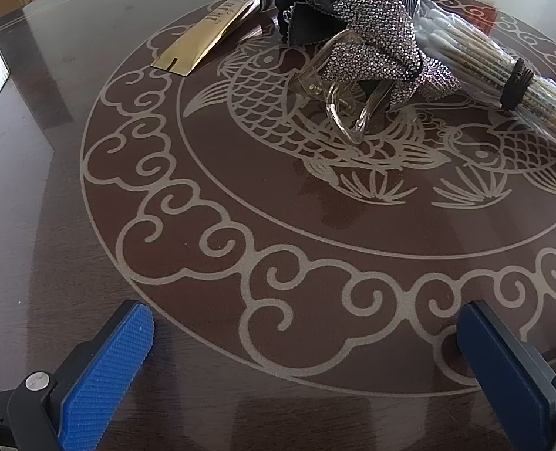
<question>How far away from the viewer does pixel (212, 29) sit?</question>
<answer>202 mm</answer>
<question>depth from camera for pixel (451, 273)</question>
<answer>119 mm</answer>
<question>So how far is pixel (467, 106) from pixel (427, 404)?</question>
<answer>150 mm</answer>
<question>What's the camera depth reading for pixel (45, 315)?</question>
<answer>119 mm</answer>
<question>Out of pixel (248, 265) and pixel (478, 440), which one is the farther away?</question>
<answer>pixel (248, 265)</answer>
